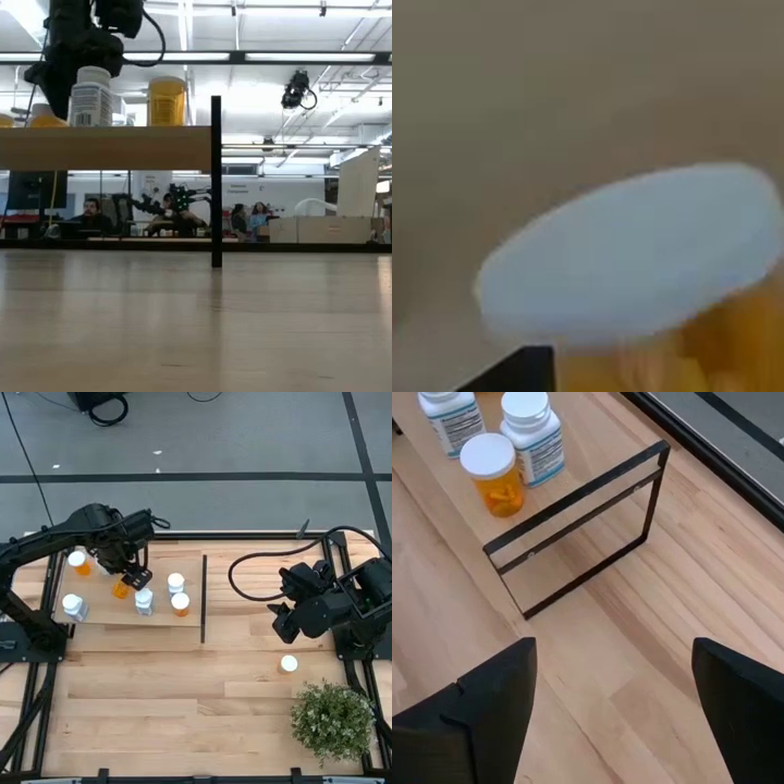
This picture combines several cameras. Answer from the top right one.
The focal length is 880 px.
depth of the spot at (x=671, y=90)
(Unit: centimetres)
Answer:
14.4
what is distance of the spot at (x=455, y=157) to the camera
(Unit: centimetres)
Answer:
14.9
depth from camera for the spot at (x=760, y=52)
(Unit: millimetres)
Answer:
141
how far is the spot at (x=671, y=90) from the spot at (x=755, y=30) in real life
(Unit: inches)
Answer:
0.6
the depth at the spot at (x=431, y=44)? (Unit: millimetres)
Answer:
145
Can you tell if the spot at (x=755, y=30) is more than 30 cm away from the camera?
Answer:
Nope
